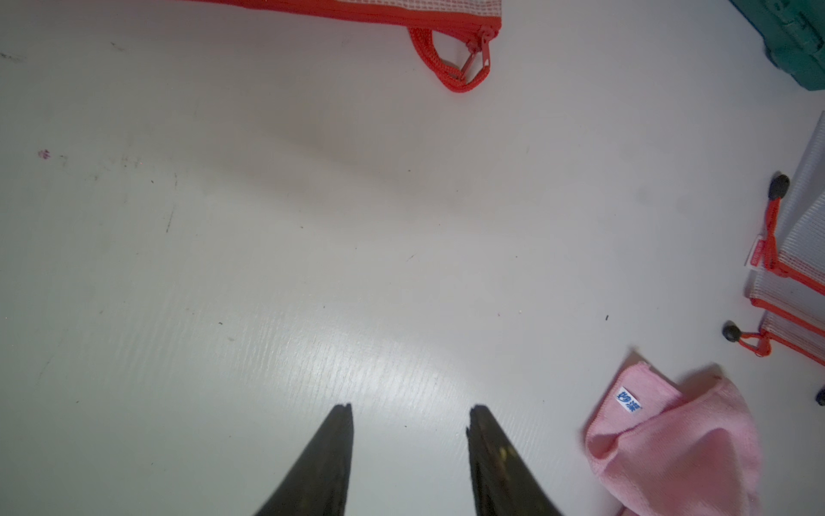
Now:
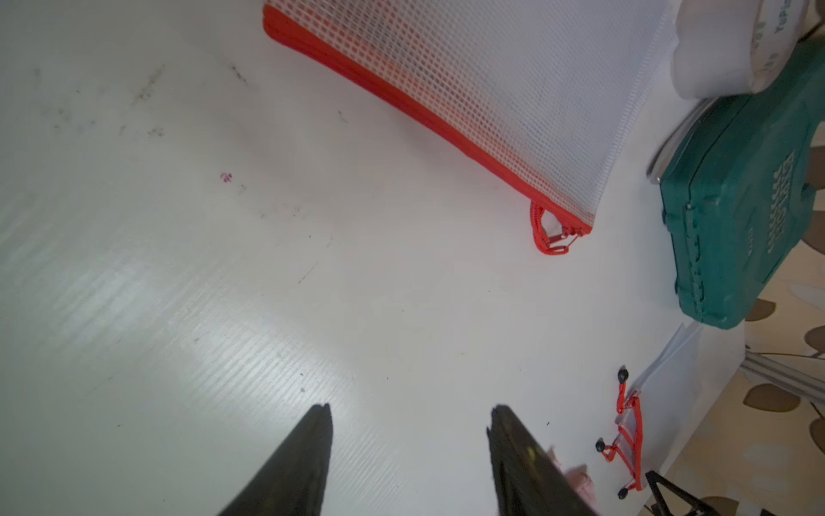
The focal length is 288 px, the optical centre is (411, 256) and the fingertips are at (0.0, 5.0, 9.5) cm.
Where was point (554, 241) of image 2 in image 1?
[466, 69]
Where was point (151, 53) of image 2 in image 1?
out of view
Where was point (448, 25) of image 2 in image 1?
out of view
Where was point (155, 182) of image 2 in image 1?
out of view
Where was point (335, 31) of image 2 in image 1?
out of view
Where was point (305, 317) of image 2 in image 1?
[193, 264]
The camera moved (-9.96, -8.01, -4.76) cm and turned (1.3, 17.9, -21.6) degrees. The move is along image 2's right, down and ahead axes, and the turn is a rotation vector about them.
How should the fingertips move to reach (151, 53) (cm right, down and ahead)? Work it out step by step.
Match in image 1: out of view, so can't triangulate
Depth by eye ≈ 11.0 cm
Right of the camera ≈ -9.9 cm
Down from the camera ≈ -7.3 cm
From the fingertips = (right, down, depth) - fingertips = (-9.9, -7.3, 11.0) - (0.0, 5.0, 9.5) = (-9.9, -12.3, 1.5) cm
Between the fingers? no
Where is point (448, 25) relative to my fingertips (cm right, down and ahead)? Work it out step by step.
Match in image 1: out of view, so can't triangulate
Depth by eye ≈ 15.0 cm
Right of the camera ≈ 2.0 cm
Down from the camera ≈ -11.3 cm
From the fingertips = (right, down, depth) - fingertips = (2.0, -11.3, 15.0) - (0.0, 5.0, 9.5) = (2.0, -16.3, 5.5) cm
Between the fingers? no
